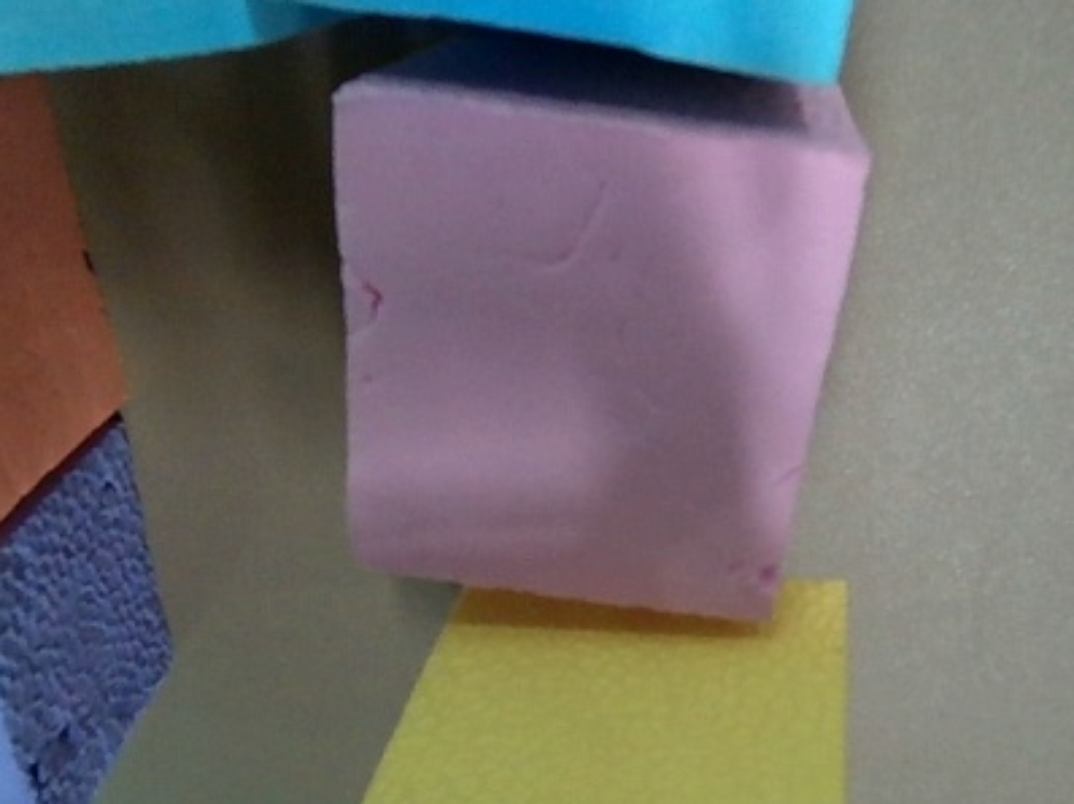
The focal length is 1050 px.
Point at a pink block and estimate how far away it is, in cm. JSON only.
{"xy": [597, 241], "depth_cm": 12.0}
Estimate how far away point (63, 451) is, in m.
0.174
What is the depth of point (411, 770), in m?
0.131
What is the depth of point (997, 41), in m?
0.159
